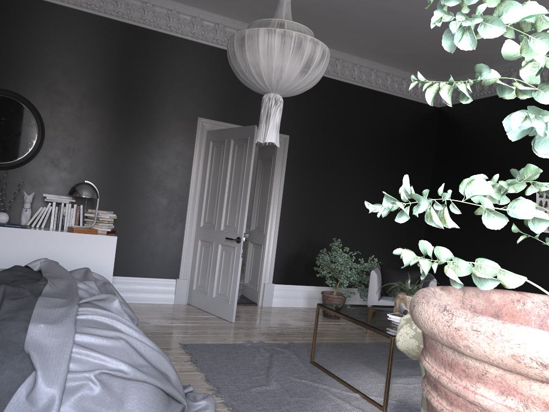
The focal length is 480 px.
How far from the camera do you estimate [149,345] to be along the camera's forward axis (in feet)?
8.76

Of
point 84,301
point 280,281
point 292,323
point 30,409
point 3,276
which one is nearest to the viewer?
point 30,409

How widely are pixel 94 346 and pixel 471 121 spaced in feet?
22.6

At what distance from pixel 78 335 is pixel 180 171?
4.20m

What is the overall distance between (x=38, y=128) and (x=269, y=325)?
359 centimetres

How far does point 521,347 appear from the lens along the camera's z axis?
1.21ft

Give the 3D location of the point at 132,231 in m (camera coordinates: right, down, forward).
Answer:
(-1.84, 0.21, 6.13)

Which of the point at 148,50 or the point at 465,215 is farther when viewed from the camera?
the point at 465,215

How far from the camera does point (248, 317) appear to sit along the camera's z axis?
20.0ft

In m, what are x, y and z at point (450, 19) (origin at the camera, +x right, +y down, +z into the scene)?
(0.17, -0.19, 0.46)

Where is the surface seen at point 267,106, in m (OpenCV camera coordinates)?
(-0.05, -0.82, 3.56)

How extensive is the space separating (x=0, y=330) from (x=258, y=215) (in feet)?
17.4

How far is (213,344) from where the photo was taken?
184 inches

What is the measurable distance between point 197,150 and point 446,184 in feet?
13.7

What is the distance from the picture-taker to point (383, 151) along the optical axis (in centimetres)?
776

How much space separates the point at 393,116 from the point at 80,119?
478 centimetres

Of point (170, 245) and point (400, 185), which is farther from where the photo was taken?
point (400, 185)

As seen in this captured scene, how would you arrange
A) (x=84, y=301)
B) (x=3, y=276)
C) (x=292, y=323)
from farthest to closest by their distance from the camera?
(x=292, y=323) > (x=3, y=276) > (x=84, y=301)

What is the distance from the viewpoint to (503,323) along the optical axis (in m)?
0.39

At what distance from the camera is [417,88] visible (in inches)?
313

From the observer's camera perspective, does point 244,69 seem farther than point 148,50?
No

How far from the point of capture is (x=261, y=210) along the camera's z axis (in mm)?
7329

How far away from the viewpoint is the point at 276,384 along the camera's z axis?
3708 millimetres
